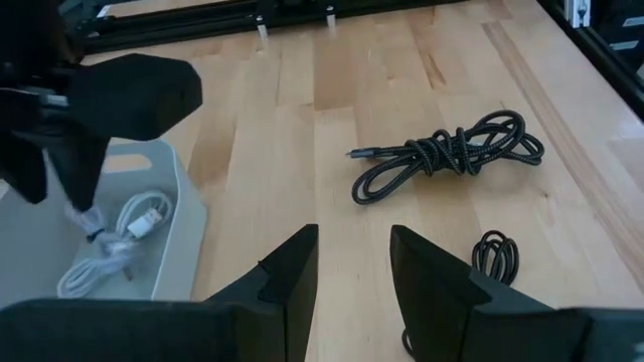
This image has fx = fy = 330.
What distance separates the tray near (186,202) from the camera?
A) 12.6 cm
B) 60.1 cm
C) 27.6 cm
C)

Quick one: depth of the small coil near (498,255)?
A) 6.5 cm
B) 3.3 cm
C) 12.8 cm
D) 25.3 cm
D)

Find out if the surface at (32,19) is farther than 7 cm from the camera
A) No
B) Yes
B)

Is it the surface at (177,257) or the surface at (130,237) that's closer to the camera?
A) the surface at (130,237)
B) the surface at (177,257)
B)

